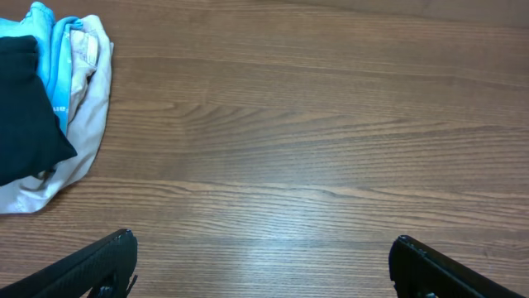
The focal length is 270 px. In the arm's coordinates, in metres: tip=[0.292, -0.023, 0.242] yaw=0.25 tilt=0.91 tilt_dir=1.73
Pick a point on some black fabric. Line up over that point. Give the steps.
Black fabric: pixel (35, 146)
Where the gripper would land: (238, 268)
Error right in the image ≈ -0.202 m
Error up in the image ≈ 0.100 m
Image right, in the arm's axes = (cos(yaw), sin(yaw)) = (cos(0.25), sin(0.25)) = (0.969, 0.247)
Image up, in the arm's axes = (-sin(yaw), cos(yaw)) = (-0.247, 0.969)
Move = error right × image right + error up × image up = -0.202 × (0.969, 0.247) + 0.100 × (-0.247, 0.969) = (-0.220, 0.047) m
Target = tip + move = (0.292, -0.023) + (-0.220, 0.047) = (0.072, 0.024) m
Length of the move = √((-0.220)² + 0.047²) = 0.225 m
Lined up before moving (within 0.02 m)? 0.225 ≥ 0.02, so no
